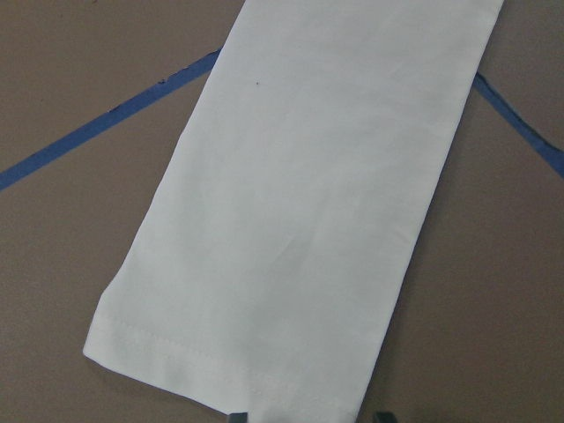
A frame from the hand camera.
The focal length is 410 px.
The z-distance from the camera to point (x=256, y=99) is 0.213 metres.
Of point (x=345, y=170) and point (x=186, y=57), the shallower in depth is point (x=345, y=170).
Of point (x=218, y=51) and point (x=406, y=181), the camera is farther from point (x=218, y=51).
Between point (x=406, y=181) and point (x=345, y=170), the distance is 0.029 metres.
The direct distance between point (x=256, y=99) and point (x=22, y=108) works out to 0.130 metres.
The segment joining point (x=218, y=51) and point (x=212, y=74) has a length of 0.015 metres.
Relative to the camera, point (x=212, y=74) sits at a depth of 0.221 metres.
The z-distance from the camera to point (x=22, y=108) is 0.224 metres.
